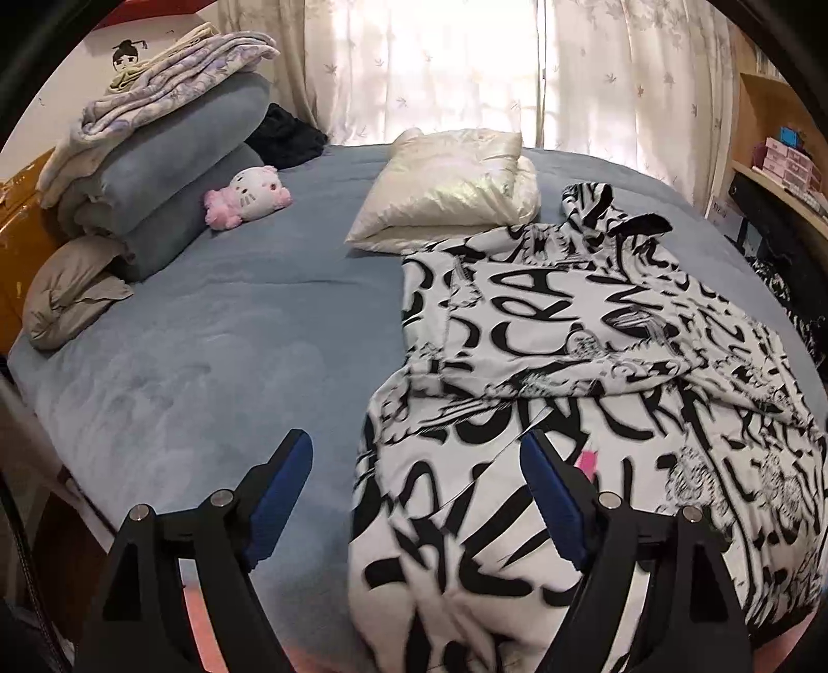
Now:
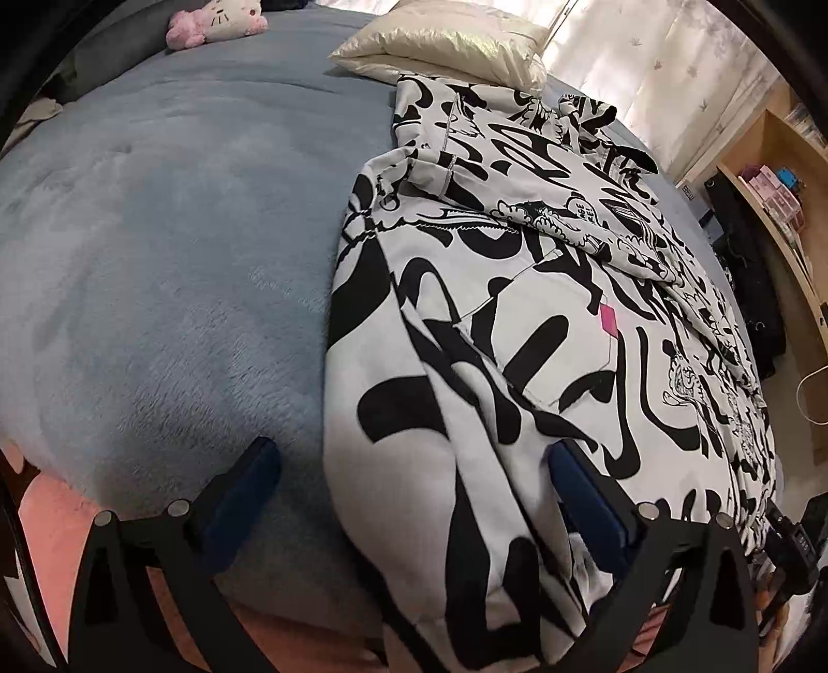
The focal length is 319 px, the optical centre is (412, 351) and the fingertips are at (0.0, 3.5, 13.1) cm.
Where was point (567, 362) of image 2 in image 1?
[530, 522]
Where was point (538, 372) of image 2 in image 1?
[499, 537]
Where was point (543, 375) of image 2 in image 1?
[502, 539]
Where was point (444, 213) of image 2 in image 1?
[442, 412]
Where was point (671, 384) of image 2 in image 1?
[670, 495]
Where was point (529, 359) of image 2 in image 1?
[493, 527]
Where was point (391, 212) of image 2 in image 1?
[402, 423]
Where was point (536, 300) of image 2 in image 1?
[507, 478]
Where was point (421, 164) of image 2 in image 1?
[416, 378]
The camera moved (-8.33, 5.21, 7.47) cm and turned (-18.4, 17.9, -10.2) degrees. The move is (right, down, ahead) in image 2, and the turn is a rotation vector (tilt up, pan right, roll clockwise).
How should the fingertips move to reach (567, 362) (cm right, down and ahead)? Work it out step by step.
Match in image 1: (530, 522)
Lens distortion: large, but it mostly cancels out here
Without the rotation = (530, 522) rotated by (18.4, -17.9, 10.2) degrees = (400, 408)
Disparity in x = 400 − 567 = -167 px
Pixels from centre = 400 − 412 = -12 px
Depth = (focal length × move right − pixels from centre × move ahead) / disparity = (319 × (-8.33) − (-12) × 7.47) / (-167) = (-2657.27 − (-89.64)) / (-167) = -2567.63 / (-167) = 15.4 cm
Right of the camera ≈ 8.2 cm
Down from the camera ≈ 0.6 cm
From the fingertips = (right, down, depth) − fingertips = (8.2, 0.6, 15.4) − (0.0, 3.5, 13.1) = (8.2, -2.9, 2.3) cm
Between the fingers? no
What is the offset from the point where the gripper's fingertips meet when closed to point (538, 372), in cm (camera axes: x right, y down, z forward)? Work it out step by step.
Match in image 1: (499, 537)
Lens distortion: large, but it mostly cancels out here
Without the rotation = (499, 537) rotated by (18.4, -17.9, 10.2) degrees = (372, 418)
Disparity in x = 372 − 538 = -166 px
Pixels from centre = 372 − 412 = -40 px
Depth = (focal length × move right − pixels from centre × move ahead) / disparity = (319 × (-8.33) − (-40) × 7.47) / (-166) = (-2657.27 − (-298.8)) / (-166) = -2358.47 / (-166) = 14.2 cm
Right of the camera ≈ 6.0 cm
Down from the camera ≈ 1.0 cm
From the fingertips = (right, down, depth) − fingertips = (6.0, 1.0, 14.2) − (0.0, 3.5, 13.1) = (6.0, -2.5, 1.1) cm
Between the fingers? no
